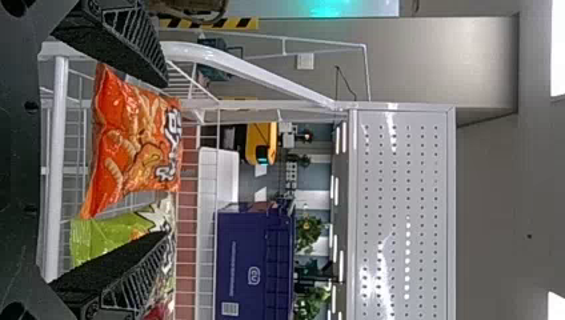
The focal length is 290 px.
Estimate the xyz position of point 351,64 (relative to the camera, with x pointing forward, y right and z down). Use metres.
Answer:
(2.103, 0.500, -0.688)

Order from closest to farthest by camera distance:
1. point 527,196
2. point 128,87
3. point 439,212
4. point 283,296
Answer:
point 128,87, point 439,212, point 283,296, point 527,196

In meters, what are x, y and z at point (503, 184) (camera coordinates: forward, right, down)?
(2.117, 1.633, 0.192)

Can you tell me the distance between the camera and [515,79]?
78.81 inches

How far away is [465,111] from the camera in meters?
2.114

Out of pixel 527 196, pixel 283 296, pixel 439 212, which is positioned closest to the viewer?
pixel 439 212

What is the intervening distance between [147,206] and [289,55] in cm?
187.7

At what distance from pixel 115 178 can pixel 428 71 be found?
222.3 centimetres

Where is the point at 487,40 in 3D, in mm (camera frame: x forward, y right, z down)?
(2025, 1449, -838)

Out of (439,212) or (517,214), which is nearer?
(439,212)

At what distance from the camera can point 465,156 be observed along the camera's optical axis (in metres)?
2.614

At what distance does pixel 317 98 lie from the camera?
479mm

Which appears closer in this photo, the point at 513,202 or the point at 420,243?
the point at 420,243

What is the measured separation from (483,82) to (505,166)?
2.109 feet

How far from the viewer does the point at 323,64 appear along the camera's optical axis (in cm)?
212.5

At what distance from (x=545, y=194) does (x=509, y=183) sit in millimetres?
313

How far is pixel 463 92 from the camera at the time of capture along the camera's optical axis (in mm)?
2029

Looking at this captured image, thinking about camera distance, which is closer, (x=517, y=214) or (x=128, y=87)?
(x=128, y=87)

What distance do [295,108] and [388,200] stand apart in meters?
0.239

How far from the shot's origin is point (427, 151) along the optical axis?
520 mm

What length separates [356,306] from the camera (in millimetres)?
532

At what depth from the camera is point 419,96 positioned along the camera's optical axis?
2056mm

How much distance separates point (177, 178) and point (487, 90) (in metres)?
2.287
